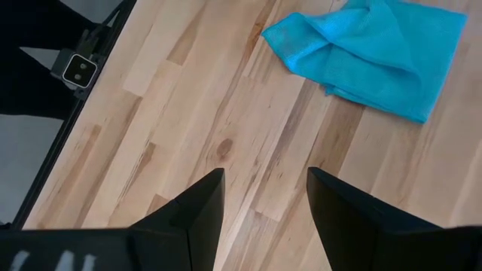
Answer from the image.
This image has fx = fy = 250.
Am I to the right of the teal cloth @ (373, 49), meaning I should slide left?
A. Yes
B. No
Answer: B. No
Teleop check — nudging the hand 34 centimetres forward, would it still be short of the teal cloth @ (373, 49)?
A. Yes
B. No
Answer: B. No
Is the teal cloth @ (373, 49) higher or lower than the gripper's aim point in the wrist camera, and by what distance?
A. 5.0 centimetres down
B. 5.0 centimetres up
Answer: B. 5.0 centimetres up
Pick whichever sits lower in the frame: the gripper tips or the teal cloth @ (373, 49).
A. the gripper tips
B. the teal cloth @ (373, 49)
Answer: A. the gripper tips
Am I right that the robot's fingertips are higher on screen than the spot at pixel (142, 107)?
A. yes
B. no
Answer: B. no
